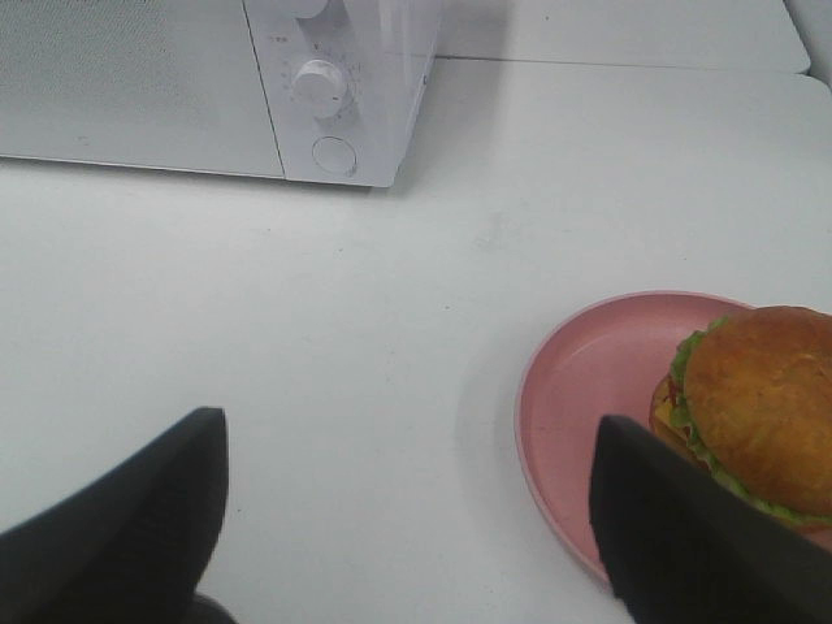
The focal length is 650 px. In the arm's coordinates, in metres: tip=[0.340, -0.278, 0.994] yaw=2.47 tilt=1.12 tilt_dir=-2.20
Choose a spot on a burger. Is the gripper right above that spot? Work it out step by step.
Burger: at (762, 403)
Going straight down, the gripper lands: below the image
Error right in the image ≈ 0.145 m
Error up in the image ≈ 0.099 m
Image right, in the arm's axes = (cos(yaw), sin(yaw)) = (cos(2.47), sin(2.47)) = (-0.783, 0.622)
Image up, in the arm's axes = (-sin(yaw), cos(yaw)) = (-0.622, -0.783)
Move = error right * image right + error up * image up = 0.145 * (-0.783, 0.622) + 0.099 * (-0.622, -0.783) = (-0.175, 0.013) m
Target = tip + move = (0.340, -0.278) + (-0.175, 0.013) = (0.165, -0.265) m
Length of the move = sqrt((-0.175)^2 + 0.013^2) = 0.175 m
Lined up (within 0.02 m)? 0.175 >= 0.02, so no
